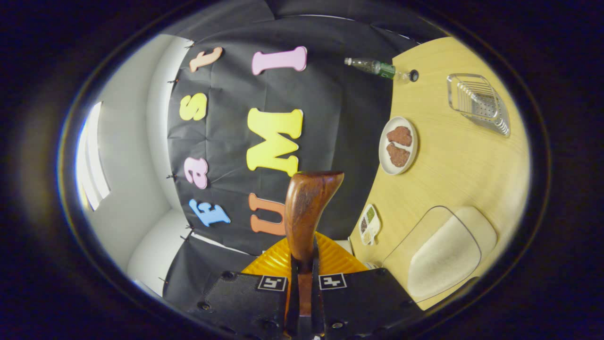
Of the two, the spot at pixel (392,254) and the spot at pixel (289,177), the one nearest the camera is the spot at pixel (392,254).
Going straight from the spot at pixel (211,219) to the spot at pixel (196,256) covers 60.3 cm.
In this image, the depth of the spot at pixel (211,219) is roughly 86.3 cm.
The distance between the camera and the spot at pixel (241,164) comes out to 79.5 cm.
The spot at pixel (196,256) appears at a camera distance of 89.9 cm.
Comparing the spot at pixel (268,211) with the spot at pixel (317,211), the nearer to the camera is the spot at pixel (317,211).
